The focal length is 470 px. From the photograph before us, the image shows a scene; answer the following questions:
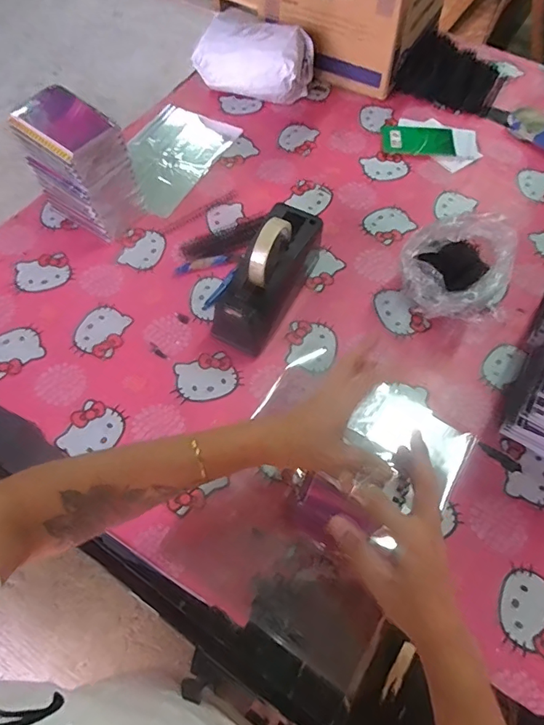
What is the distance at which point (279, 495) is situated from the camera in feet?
1.883

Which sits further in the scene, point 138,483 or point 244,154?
point 244,154

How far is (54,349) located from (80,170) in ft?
0.815

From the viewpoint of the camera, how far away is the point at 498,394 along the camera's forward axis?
2.112 ft

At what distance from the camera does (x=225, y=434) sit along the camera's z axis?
429mm

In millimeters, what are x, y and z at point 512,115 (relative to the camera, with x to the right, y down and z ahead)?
(470, -482, 919)

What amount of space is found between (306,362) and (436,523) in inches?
11.68

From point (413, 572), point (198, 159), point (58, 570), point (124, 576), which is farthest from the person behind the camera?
point (58, 570)

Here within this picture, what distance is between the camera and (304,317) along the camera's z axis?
0.698 meters

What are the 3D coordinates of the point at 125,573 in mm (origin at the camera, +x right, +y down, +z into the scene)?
(-164, 236, 526)

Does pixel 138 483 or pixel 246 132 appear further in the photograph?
pixel 246 132

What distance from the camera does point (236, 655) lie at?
50.0 cm

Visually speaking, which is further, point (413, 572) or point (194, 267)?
point (194, 267)

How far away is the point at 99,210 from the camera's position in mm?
712

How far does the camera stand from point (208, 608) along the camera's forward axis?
1.704ft

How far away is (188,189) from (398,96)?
481 millimetres

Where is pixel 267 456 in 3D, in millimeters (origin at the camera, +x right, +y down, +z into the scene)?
(-4, 85, 427)

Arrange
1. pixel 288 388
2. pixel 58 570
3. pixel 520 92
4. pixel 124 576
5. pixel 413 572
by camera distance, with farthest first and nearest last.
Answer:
pixel 58 570 → pixel 520 92 → pixel 288 388 → pixel 124 576 → pixel 413 572

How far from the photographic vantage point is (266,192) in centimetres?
82.1

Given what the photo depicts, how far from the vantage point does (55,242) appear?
76.3 cm

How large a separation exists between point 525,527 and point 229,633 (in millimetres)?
366

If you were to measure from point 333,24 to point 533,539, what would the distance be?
0.948 meters

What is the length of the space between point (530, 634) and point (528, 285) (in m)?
0.488
